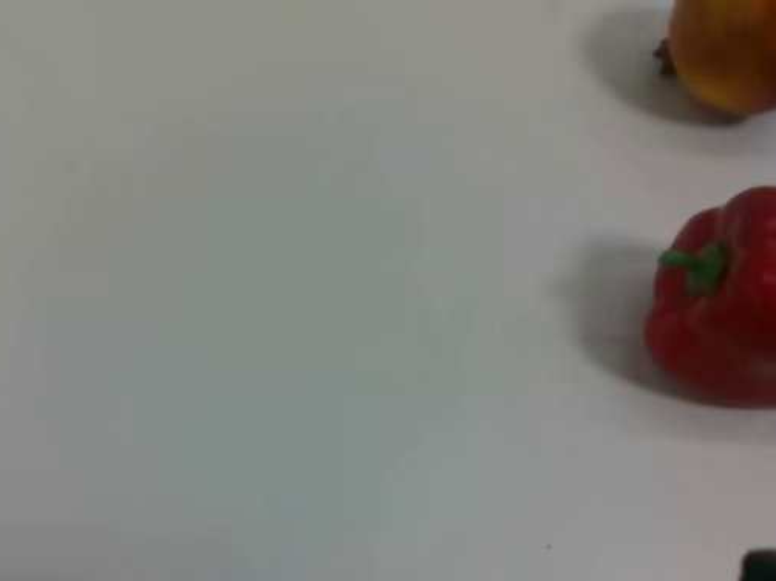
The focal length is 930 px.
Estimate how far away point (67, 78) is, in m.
0.413
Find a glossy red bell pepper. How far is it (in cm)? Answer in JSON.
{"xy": [724, 323], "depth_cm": 30.9}
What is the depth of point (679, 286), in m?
0.333
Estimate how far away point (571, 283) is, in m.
0.378
